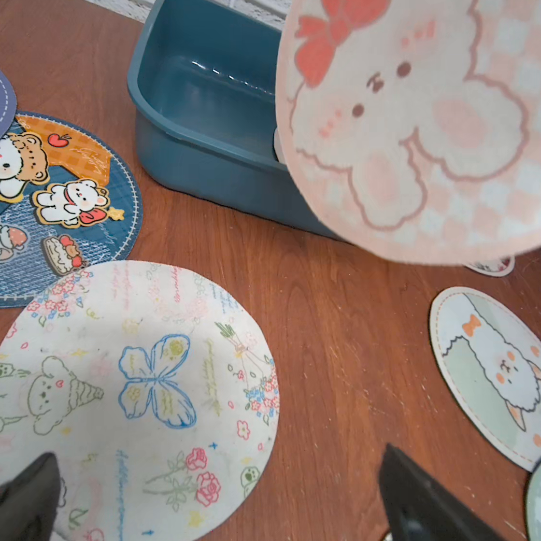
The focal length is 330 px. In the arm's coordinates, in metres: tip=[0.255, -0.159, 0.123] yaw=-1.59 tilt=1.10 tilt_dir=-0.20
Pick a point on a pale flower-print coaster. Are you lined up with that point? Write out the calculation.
Pale flower-print coaster: pixel (135, 381)
Spot straight below the gripper: (156, 485)
Gap right in the image ≈ -0.020 m
Gap up in the image ≈ 0.053 m
Image right, in the arm's axes = (cos(yaw), sin(yaw)) = (cos(-1.59), sin(-1.59)) = (-0.019, -1.000)
Image up, in the arm's axes = (-sin(yaw), cos(yaw)) = (1.000, -0.019)
Move = gap right * image right + gap up * image up = -0.020 * (-0.019, -1.000) + 0.053 * (1.000, -0.019) = (0.053, 0.019) m
New position = tip + move = (0.255, -0.159) + (0.053, 0.019) = (0.308, -0.140) m
Distance to move = sqrt(0.053^2 + 0.019^2) = 0.056 m
Lined up (within 0.02 m)? 0.056 >= 0.02, so no
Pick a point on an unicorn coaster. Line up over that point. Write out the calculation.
Unicorn coaster: pixel (498, 371)
Spot straight below the gripper: (156, 485)
Gap right in the image ≈ 0.326 m
Gap up in the image ≈ 0.094 m
Image right, in the arm's axes = (cos(yaw), sin(yaw)) = (cos(-1.59), sin(-1.59)) = (-0.019, -1.000)
Image up, in the arm's axes = (-sin(yaw), cos(yaw)) = (1.000, -0.019)
Move = gap right * image right + gap up * image up = 0.326 * (-0.019, -1.000) + 0.094 * (1.000, -0.019) = (0.088, -0.328) m
New position = tip + move = (0.255, -0.159) + (0.088, -0.328) = (0.343, -0.487) m
Distance to move = sqrt(0.088^2 + (-0.328)^2) = 0.340 m
Lined up before the move (within 0.02 m)? 0.340 >= 0.02, so no
